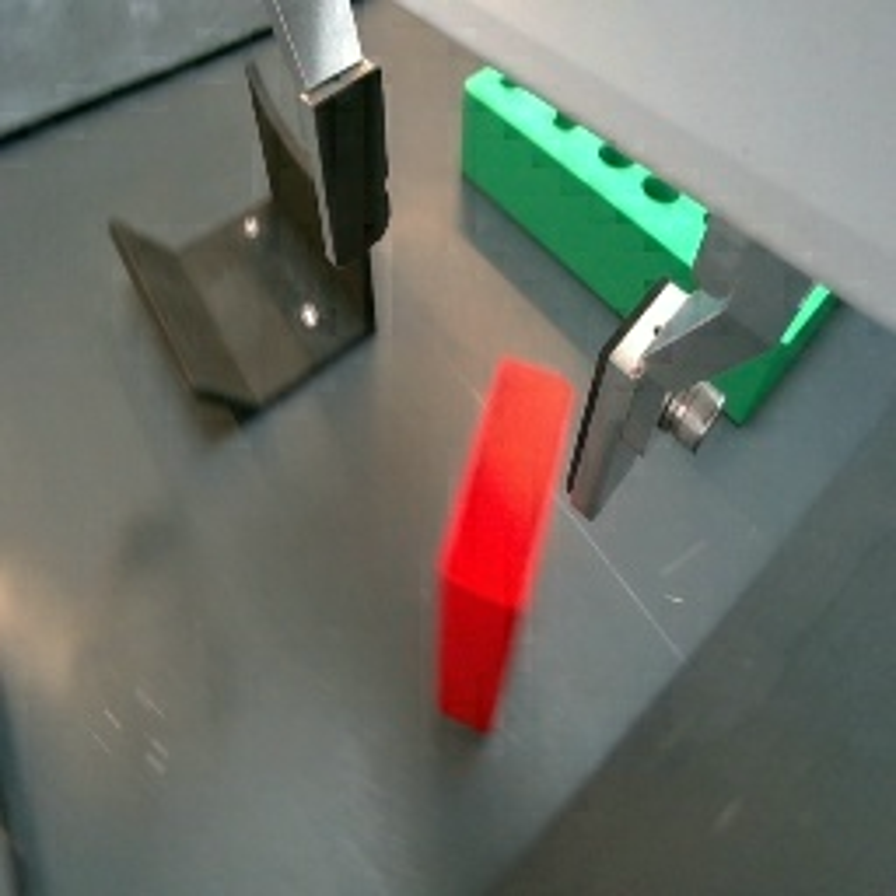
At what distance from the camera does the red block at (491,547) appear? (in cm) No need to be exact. Approx. 15cm.
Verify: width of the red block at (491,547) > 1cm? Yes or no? Yes.
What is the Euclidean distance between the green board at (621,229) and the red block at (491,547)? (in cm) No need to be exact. Approx. 21cm.
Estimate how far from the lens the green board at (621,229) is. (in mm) Approx. 304mm.
